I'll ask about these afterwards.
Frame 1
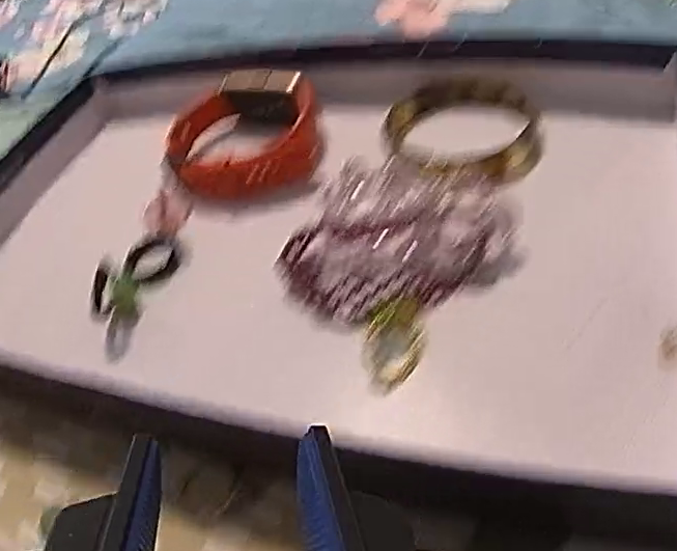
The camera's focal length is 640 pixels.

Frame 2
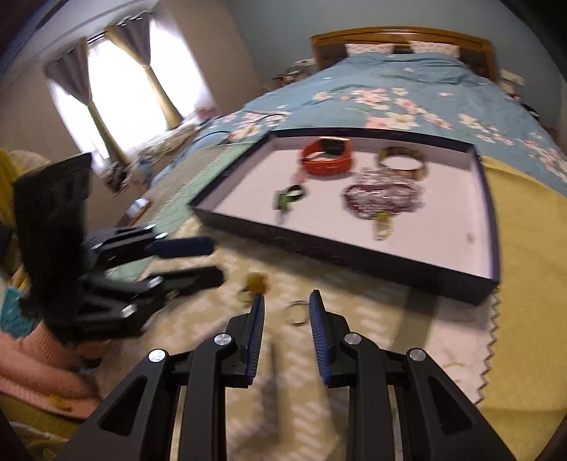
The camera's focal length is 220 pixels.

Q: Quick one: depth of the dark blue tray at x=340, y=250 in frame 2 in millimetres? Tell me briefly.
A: It's roughly 143 mm from the lens.
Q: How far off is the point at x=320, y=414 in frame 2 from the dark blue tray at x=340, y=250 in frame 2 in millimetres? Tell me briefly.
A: It comes to 106 mm.
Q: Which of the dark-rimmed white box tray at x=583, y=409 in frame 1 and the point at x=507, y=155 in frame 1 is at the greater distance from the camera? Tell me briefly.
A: The point at x=507, y=155 in frame 1, by depth.
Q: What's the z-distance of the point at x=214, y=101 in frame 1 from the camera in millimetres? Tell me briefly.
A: About 282 mm.
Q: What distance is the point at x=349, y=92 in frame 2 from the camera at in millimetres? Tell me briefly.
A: 596 mm from the camera.
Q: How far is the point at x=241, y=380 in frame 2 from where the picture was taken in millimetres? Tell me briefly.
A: I'd say 65 mm.
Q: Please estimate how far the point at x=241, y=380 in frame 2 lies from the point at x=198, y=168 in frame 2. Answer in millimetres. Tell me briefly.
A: About 419 mm, straight-line.
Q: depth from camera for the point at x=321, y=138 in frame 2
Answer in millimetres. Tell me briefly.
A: Looks like 259 mm.
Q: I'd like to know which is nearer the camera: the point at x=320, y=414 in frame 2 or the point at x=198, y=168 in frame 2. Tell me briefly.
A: The closer one is the point at x=320, y=414 in frame 2.
